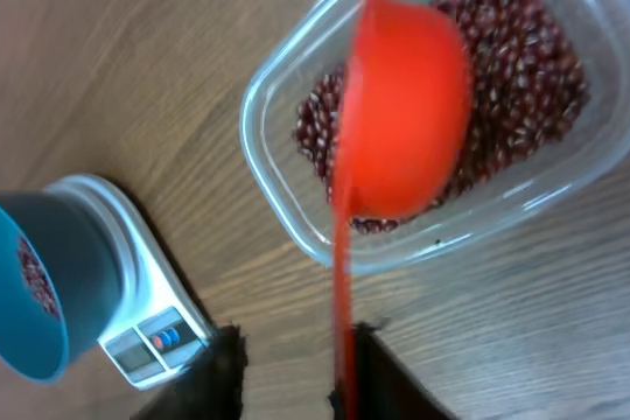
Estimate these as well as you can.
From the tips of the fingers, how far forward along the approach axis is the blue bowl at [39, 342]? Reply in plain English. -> In the gripper's forward direction, the gap from the tips to the blue bowl at [39, 342] measures 19.6 cm.
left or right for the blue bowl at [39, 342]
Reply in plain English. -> With the gripper as reference, the blue bowl at [39, 342] sits to the left.
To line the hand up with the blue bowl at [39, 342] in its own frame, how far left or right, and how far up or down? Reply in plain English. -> In gripper coordinates, pointing the fingers straight at the blue bowl at [39, 342] calls for a shift of 25.1 cm to the left and 19.1 cm down.
